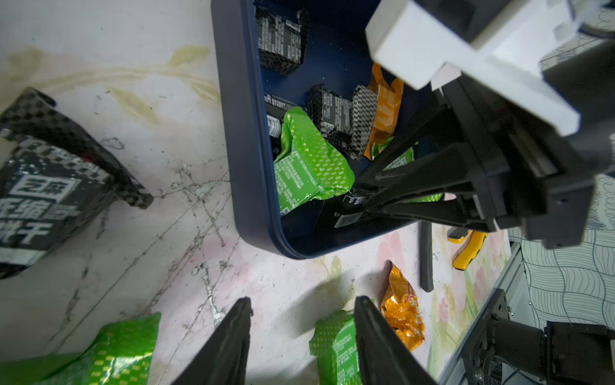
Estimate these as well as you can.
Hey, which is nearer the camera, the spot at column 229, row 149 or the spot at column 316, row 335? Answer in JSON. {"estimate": "spot at column 229, row 149"}
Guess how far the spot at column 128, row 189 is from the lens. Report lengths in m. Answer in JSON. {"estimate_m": 0.101}
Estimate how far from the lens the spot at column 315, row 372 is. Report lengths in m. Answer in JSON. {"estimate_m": 0.176}
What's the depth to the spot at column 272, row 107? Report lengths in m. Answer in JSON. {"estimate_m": 0.150}
